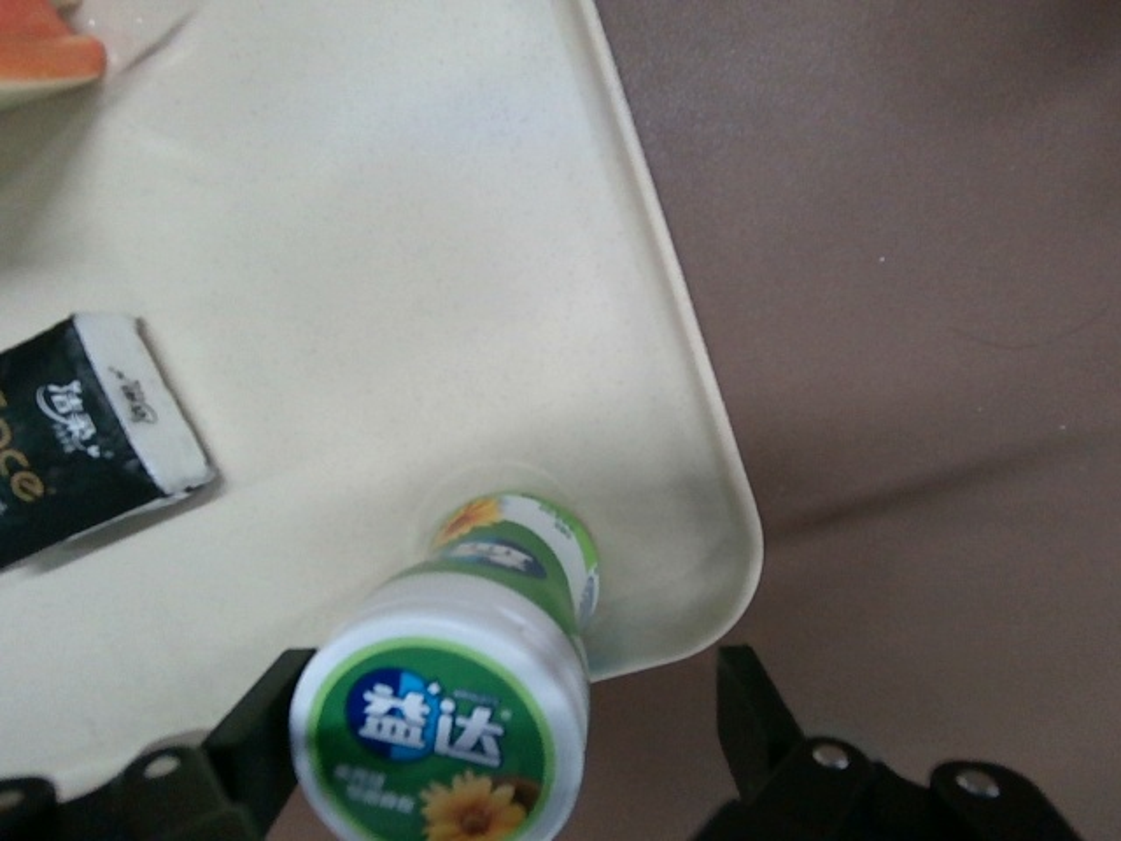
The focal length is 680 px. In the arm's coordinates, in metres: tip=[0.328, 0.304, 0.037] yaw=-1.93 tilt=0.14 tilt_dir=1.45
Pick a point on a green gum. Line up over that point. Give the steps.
Green gum: at (459, 692)
Going straight down, the gripper lands at: (526, 653)
Error right in the picture ≈ -0.004 m
Error up in the picture ≈ 0.013 m (measured parallel to the ground, though from here the point appears below the landing spot)
Picture right, in the arm's axes = (cos(yaw), sin(yaw)) = (cos(-1.93), sin(-1.93)) = (-0.352, -0.936)
Picture up, in the arm's axes = (-sin(yaw), cos(yaw)) = (0.936, -0.352)
Move = error right × picture right + error up × picture up = -0.004 × (-0.352, -0.936) + 0.013 × (0.936, -0.352) = (0.014, -0.001) m
Target = tip + move = (0.328, 0.304) + (0.014, -0.001) = (0.342, 0.303) m
Distance to move = √(0.014² + (-0.001)²) = 0.014 m
Already lined up (within 0.02 m)? 0.014 < 0.02, so yes
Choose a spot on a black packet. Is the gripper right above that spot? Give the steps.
Black packet: at (77, 438)
Going straight down, the gripper lands at: (526, 653)
Error right in the picture ≈ -0.122 m
Error up in the picture ≈ 0.047 m
Picture right, in the arm's axes = (cos(yaw), sin(yaw)) = (cos(-1.93), sin(-1.93)) = (-0.352, -0.936)
Picture up, in the arm's axes = (-sin(yaw), cos(yaw)) = (0.936, -0.352)
Move = error right × picture right + error up × picture up = -0.122 × (-0.352, -0.936) + 0.047 × (0.936, -0.352) = (0.087, 0.098) m
Target = tip + move = (0.328, 0.304) + (0.087, 0.098) = (0.415, 0.402) m
Distance to move = √(0.087² + 0.098²) = 0.131 m
Lined up (within 0.02 m)? 0.131 ≥ 0.02, so no
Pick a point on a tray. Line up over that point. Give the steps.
Tray: at (438, 263)
Going straight down, the gripper lands at: (526, 653)
Error right in the picture ≈ -0.030 m
Error up in the picture ≈ 0.091 m
Picture right, in the arm's axes = (cos(yaw), sin(yaw)) = (cos(-1.93), sin(-1.93)) = (-0.352, -0.936)
Picture up, in the arm's axes = (-sin(yaw), cos(yaw)) = (0.936, -0.352)
Move = error right × picture right + error up × picture up = -0.030 × (-0.352, -0.936) + 0.091 × (0.936, -0.352) = (0.096, -0.004) m
Target = tip + move = (0.328, 0.304) + (0.096, -0.004) = (0.424, 0.300) m
Distance to move = √(0.096² + (-0.004)²) = 0.096 m
Already lined up (within 0.02 m)? 0.096 ≥ 0.02, so no
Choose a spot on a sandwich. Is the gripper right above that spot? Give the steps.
Sandwich: at (44, 44)
Going straight down, the gripper lands at: (526, 653)
Error right in the picture ≈ -0.125 m
Error up in the picture ≈ 0.148 m
Picture right, in the arm's axes = (cos(yaw), sin(yaw)) = (cos(-1.93), sin(-1.93)) = (-0.352, -0.936)
Picture up, in the arm's axes = (-sin(yaw), cos(yaw)) = (0.936, -0.352)
Move = error right × picture right + error up × picture up = -0.125 × (-0.352, -0.936) + 0.148 × (0.936, -0.352) = (0.183, 0.065) m
Target = tip + move = (0.328, 0.304) + (0.183, 0.065) = (0.511, 0.369) m
Distance to move = √(0.183² + 0.065²) = 0.194 m
Lined up (within 0.02 m)? 0.194 ≥ 0.02, so no
